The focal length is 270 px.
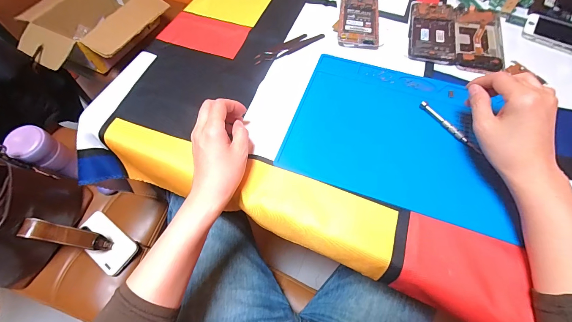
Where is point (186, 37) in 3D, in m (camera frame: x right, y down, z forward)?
(-0.180, -0.221, 0.492)

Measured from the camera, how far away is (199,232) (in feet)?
1.011

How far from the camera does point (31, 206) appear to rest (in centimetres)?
52.6

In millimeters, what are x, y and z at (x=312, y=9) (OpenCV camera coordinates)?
(51, -290, 525)

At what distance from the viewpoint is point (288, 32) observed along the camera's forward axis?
498mm

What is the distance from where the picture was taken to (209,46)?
0.482 m

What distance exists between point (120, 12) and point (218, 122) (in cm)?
80.4

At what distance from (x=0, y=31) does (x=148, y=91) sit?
123.6 cm

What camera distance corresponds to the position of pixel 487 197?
1.136 feet

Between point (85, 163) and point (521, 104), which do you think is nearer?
point (521, 104)

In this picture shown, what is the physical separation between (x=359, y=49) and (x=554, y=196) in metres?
0.337

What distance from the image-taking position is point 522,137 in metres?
0.282

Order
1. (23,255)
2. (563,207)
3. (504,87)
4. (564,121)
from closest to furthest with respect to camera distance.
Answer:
(563,207), (504,87), (564,121), (23,255)

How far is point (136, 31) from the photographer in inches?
32.10

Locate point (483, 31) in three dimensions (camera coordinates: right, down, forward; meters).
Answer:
(0.345, -0.226, 0.477)

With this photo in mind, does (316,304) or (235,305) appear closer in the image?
(235,305)

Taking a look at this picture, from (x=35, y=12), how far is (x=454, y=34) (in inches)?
44.85

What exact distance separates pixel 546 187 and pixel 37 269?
900mm

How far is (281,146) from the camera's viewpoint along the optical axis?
38.7 cm

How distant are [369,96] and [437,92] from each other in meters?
0.104

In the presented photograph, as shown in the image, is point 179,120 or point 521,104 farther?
point 179,120

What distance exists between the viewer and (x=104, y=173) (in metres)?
0.452

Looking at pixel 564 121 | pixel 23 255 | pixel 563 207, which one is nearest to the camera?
pixel 563 207
